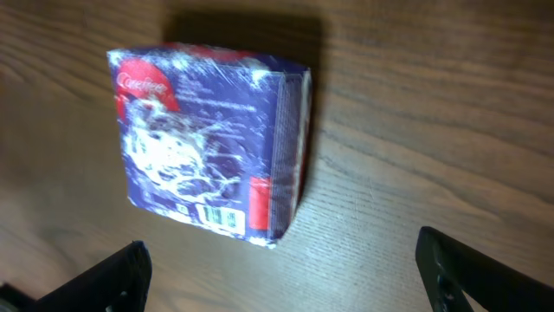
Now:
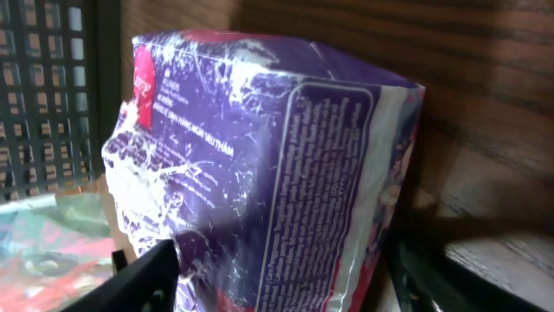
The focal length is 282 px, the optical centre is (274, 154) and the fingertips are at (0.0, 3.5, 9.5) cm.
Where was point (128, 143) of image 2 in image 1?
[167, 121]
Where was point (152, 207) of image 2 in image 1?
[195, 154]
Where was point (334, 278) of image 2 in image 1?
[295, 157]
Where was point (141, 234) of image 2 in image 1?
[178, 180]
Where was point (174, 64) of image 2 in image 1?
[190, 70]
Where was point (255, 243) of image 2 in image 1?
[269, 145]
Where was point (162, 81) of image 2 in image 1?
[178, 81]
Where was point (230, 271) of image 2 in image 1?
[257, 163]
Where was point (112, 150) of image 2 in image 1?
[152, 128]
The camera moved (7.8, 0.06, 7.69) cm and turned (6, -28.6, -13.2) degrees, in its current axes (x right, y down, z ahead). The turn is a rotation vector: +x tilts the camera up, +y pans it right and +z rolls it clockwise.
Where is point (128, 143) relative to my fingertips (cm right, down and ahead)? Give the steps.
Same point in image 1: (167, 121)
Lens distortion: small
Without the rotation = (167, 121) rotated by (-6, 28.6, 13.2) degrees = (318, 146)
Disparity in x = 318 − 128 = 190 px
Pixels from centre = 318 − 274 = 44 px
Depth = (focal length × move right − pixels from centre × move ahead) ÷ disparity = (282 × 7.8 − 44 × 7.69) ÷ 190 = (2199.6 − 338.36) ÷ 190 = 1861.24 ÷ 190 = 9.8 cm
Right of the camera = (x − centre x) × depth ÷ focal length = (128 − 274) × 9.8 ÷ 282 = -5.1 cm
Down from the camera = (y − centre y) × depth ÷ focal length = (143 − 154) × 9.8 ÷ 282 = -0.4 cm
Offset = (right, down, depth) − fingertips = (-5.1, -0.4, 9.8) − (0.0, 3.5, 9.5) = (-5.1, -3.9, 0.3) cm
Between the fingers? no
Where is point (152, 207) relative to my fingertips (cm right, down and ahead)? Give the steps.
Same point in image 1: (195, 154)
Lens distortion: small
Without the rotation = (195, 154) rotated by (-6, 28.6, 13.2) degrees = (336, 182)
Disparity in x = 336 − 152 = 184 px
Pixels from centre = 336 − 274 = 62 px
Depth = (focal length × move right − pixels from centre × move ahead) ÷ disparity = (282 × 7.8 − 62 × 7.69) ÷ 184 = (2199.6 − 476.78) ÷ 184 = 1722.82 ÷ 184 = 9.4 cm
Right of the camera = (x − centre x) × depth ÷ focal length = (152 − 274) × 9.4 ÷ 282 = -4.1 cm
Down from the camera = (y − centre y) × depth ÷ focal length = (207 − 154) × 9.4 ÷ 282 = 1.8 cm
Offset = (right, down, depth) − fingertips = (-4.1, 1.8, 9.4) − (0.0, 3.5, 9.5) = (-4.1, -1.7, -0.1) cm
Between the fingers? maybe
